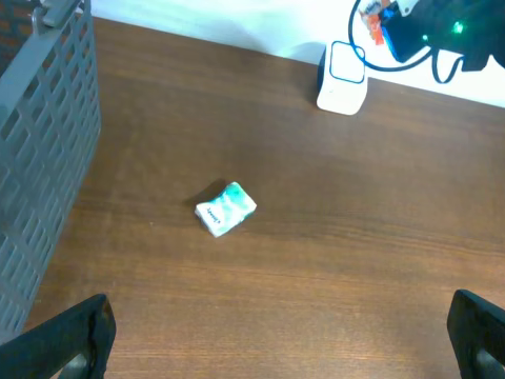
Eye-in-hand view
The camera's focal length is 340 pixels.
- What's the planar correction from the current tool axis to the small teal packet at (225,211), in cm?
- Left by 8.3 centimetres, down by 16.8 centimetres.
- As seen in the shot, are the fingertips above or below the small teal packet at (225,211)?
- Below.
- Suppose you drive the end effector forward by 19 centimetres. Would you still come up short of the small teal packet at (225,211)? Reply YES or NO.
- YES.
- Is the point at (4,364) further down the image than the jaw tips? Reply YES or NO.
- YES.
